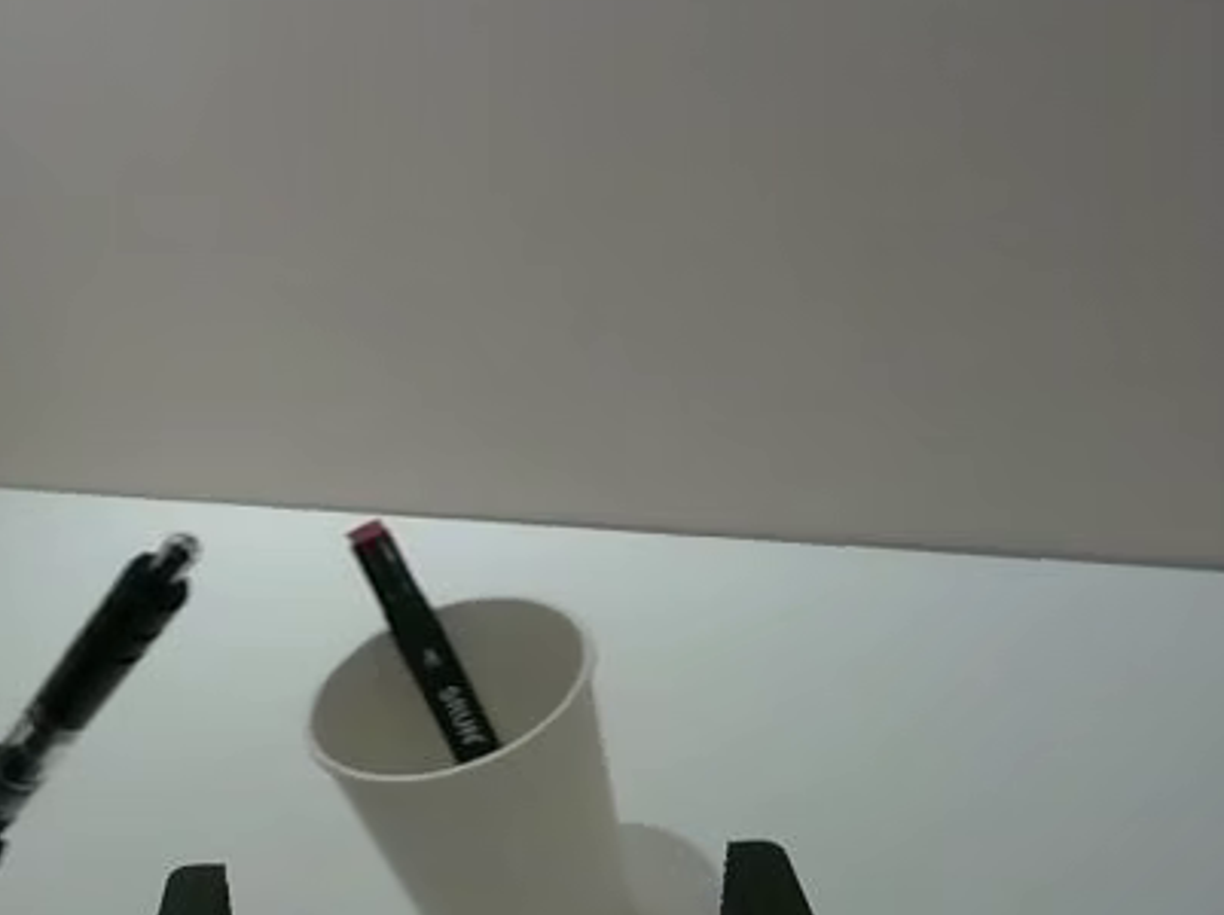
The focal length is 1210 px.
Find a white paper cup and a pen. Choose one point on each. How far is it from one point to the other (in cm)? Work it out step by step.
White paper cup: pixel (499, 843), depth ≈ 33.6 cm
Pen: pixel (425, 645), depth ≈ 38.3 cm
Difference across the image ≈ 5.6 cm
Depth difference = 38.3 - 33.6 = 4.7 cm
Total distance = √(difference across the image² + depth difference²) = √(5.6² + 4.7²) = 7.3 cm
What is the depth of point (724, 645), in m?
0.53
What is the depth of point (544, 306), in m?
0.58
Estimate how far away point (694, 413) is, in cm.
56.9
